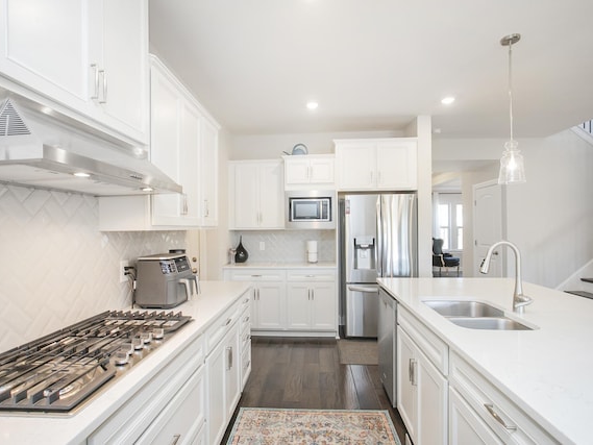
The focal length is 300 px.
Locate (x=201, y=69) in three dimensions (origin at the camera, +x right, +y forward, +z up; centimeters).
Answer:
(-79, 250, 128)

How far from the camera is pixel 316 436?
195 centimetres

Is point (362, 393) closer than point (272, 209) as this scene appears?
Yes

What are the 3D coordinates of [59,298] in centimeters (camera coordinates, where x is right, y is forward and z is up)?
(-112, 141, -36)

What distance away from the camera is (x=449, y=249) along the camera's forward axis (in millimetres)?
9899

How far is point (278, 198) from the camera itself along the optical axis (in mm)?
3943

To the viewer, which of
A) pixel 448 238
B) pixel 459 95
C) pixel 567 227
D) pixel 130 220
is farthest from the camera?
pixel 448 238

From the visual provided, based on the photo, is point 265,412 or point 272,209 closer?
point 265,412

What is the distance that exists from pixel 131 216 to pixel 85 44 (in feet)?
2.72

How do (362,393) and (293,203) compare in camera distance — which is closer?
(362,393)

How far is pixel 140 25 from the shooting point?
4.84 feet

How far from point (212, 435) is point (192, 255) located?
1899mm

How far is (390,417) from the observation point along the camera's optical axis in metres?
2.13

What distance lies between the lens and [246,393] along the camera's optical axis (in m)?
2.45

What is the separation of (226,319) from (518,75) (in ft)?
10.4

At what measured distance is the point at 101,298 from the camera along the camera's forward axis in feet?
5.47

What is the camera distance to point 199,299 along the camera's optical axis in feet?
6.63

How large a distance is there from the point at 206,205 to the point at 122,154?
109 centimetres

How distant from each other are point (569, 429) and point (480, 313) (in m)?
1.34

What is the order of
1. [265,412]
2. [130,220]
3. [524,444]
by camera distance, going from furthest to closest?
[265,412], [130,220], [524,444]

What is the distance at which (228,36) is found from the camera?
6.80ft

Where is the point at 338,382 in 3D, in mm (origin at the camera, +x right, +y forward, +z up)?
(363, 2622, -1400)

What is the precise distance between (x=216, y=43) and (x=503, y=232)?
485 cm
